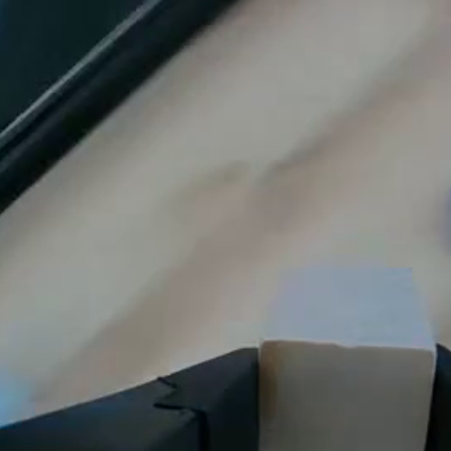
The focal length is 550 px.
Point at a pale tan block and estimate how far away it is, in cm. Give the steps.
Position in the image: (347, 399)
Endpoints: (261, 402), (430, 406)
Size in pixels = √((430 − 261)² + (406 − 402)²) = 169 px
True size ≈ 2.9 cm
Distance = focal length × true size / size in pixels = 550 × 2.9 / 169 = 9.4 cm
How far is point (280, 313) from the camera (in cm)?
9.9
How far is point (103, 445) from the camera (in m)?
0.053
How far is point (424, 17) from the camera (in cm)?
26.8
